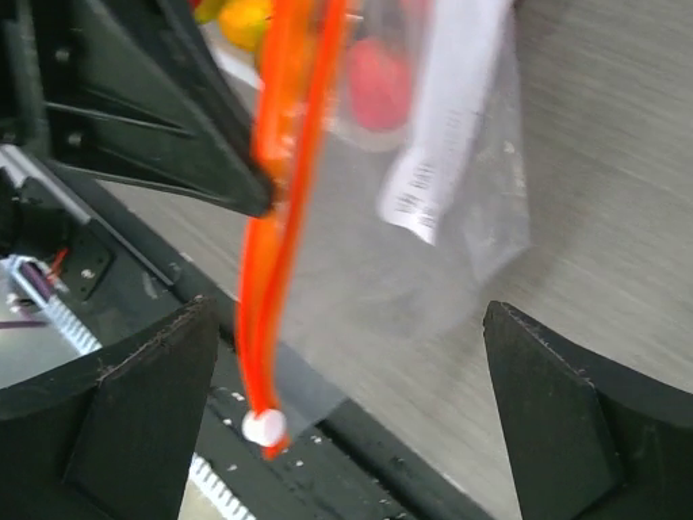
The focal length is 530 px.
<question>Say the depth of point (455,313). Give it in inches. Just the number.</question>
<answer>17.6</answer>
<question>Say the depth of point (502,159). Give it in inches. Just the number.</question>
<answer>17.5</answer>
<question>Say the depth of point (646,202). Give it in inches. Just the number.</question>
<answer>15.7</answer>
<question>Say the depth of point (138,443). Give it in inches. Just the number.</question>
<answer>3.9</answer>
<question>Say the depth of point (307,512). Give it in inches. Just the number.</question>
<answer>18.8</answer>
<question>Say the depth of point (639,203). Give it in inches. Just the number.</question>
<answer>15.8</answer>
